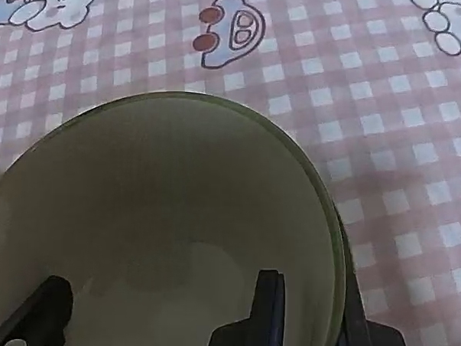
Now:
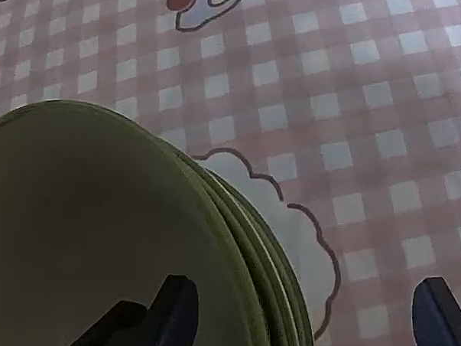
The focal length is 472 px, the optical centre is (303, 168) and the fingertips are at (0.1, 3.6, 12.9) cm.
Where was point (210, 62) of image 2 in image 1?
[232, 94]
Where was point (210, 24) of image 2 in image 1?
[232, 64]
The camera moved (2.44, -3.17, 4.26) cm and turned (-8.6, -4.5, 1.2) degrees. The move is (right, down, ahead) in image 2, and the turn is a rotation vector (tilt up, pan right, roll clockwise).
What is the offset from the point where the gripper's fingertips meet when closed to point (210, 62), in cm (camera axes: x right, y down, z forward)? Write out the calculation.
Same point in image 1: (232, 94)
Lens distortion: small
With the camera's turn undone = (232, 94) rotated by (8.6, 4.5, -1.2) degrees = (265, 21)
Shift in x = 265 − 210 = 55 px
Pixels from centre = 265 − 303 = -38 px
Depth = (focal length × move right − pixels from centre × move ahead) ÷ shift = (472 × 2.44 − (-38) × 4.26) ÷ 55 = (1151.68 − (-161.88)) ÷ 55 = 1313.56 ÷ 55 = 23.9 cm
Right of the camera ≈ -4.8 cm
Down from the camera ≈ -5.5 cm
From the fingertips = (right, down, depth) − fingertips = (-4.8, -5.5, 23.9) − (0.1, 3.6, 12.9) = (-4.9, -9.1, 11.0) cm
Between the fingers? no
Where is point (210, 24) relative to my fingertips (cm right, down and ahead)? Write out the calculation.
Same point in image 1: (232, 64)
Lens distortion: small
With the camera's turn undone = (232, 64) rotated by (8.6, 4.5, -1.2) degrees = (264, -11)
Shift in x = 264 − 210 = 54 px
Pixels from centre = 264 − 303 = -39 px
Depth = (focal length × move right − pixels from centre × move ahead) ÷ shift = (472 × 2.44 − (-39) × 4.26) ÷ 54 = (1151.68 − (-166.14)) ÷ 54 = 1317.82 ÷ 54 = 24.4 cm
Right of the camera ≈ -5.0 cm
Down from the camera ≈ -7.8 cm
From the fingertips = (right, down, depth) − fingertips = (-5.0, -7.8, 24.4) − (0.1, 3.6, 12.9) = (-5.1, -11.4, 11.5) cm
Between the fingers? no
